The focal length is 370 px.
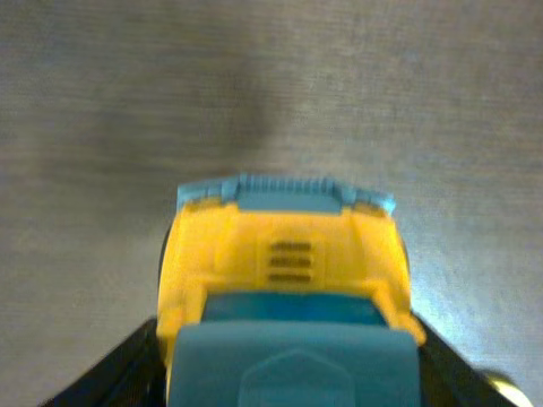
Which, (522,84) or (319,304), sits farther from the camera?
(522,84)

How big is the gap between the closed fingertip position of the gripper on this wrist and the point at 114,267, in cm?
10.4

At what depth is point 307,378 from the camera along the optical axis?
61 mm

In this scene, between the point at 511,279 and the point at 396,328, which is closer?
the point at 396,328

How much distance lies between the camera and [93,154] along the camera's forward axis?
159mm

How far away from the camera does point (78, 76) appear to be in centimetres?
15.2

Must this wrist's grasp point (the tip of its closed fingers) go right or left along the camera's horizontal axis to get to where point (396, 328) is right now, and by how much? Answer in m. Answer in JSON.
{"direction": "right", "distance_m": 0.026}

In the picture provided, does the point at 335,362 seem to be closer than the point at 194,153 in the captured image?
Yes

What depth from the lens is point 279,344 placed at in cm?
6.2

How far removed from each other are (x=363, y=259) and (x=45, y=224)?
0.150 m

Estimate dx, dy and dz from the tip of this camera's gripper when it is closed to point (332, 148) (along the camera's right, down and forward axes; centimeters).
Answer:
(2.8, -5.9, 7.0)

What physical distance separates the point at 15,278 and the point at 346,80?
0.176 metres

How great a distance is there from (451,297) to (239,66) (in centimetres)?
15.2

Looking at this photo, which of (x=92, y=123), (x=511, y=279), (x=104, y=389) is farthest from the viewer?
(x=511, y=279)

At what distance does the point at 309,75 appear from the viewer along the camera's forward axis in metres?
0.158

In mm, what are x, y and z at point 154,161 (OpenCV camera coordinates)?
(-52, -19, 161)

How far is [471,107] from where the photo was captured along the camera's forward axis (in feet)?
0.543

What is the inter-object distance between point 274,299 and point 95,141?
0.124m

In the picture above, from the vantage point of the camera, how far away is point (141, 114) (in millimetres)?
157

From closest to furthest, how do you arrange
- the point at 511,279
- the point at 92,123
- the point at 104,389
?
the point at 104,389 → the point at 92,123 → the point at 511,279

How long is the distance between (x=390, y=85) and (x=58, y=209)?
0.517ft

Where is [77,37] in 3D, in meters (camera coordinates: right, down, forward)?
(-0.080, -0.068, 0.148)

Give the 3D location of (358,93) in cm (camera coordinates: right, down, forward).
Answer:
(3.8, -4.8, 16.1)

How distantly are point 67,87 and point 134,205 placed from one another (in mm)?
56

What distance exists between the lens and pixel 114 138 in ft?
0.518

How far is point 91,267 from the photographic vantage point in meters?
0.170

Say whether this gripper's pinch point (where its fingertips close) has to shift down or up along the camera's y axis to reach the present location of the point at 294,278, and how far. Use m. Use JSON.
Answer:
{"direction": "up", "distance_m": 0.020}
